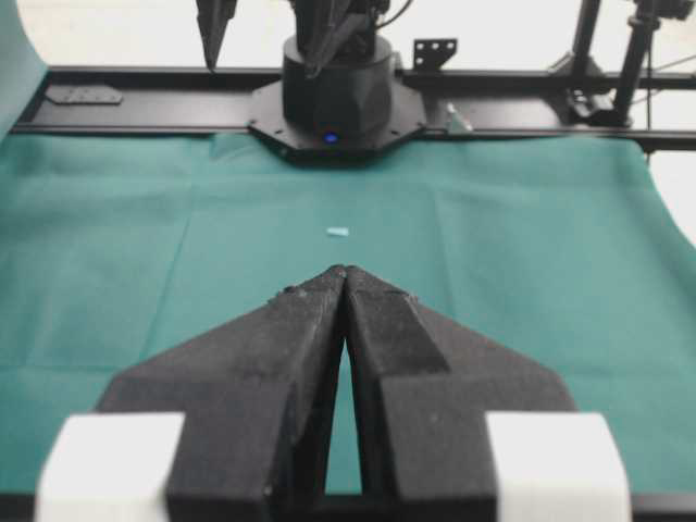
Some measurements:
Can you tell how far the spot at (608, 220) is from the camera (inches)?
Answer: 25.6 in
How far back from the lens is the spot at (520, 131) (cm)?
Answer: 77.9 cm
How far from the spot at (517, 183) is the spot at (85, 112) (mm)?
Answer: 486 mm
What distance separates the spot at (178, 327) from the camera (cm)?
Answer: 52.6 cm
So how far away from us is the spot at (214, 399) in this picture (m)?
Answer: 0.060 m
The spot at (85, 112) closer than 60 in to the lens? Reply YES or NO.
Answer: YES
